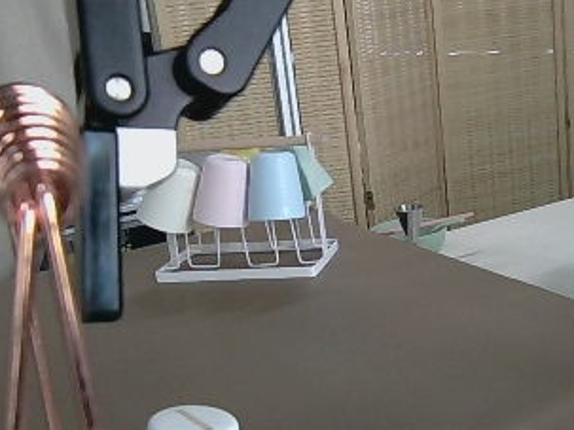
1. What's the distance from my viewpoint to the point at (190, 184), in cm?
The point at (190, 184) sits about 115.7 cm away.
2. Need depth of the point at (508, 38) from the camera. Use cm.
The point at (508, 38) sits about 234.0 cm away.
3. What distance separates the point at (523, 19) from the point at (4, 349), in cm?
About 177.3 cm, straight-line.
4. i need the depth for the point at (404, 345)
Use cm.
87.1 cm or so.
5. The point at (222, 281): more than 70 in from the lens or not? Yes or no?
no
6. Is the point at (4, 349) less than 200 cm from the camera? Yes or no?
yes
